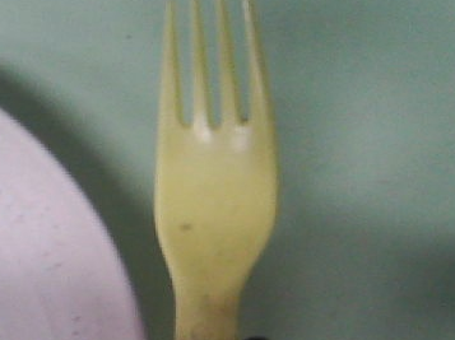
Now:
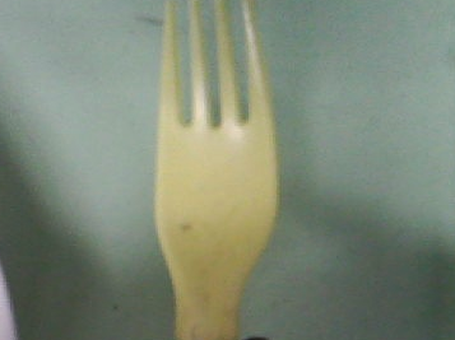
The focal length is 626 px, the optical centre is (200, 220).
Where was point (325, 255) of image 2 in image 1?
[385, 299]
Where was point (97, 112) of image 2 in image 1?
hidden
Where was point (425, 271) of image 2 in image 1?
out of view
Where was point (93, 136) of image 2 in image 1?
hidden
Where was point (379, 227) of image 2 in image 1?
[430, 277]
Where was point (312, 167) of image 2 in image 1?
[373, 227]
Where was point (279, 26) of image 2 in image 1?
[345, 115]
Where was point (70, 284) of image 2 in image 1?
hidden
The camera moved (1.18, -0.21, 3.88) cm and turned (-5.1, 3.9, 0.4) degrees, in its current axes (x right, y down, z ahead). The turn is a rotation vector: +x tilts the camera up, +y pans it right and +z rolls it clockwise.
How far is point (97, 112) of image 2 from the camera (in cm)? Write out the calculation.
In image 1: hidden, so can't triangulate
Depth ≈ 14.9 cm
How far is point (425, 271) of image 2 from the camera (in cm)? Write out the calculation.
In image 1: out of view, so can't triangulate
Depth ≈ 16.2 cm
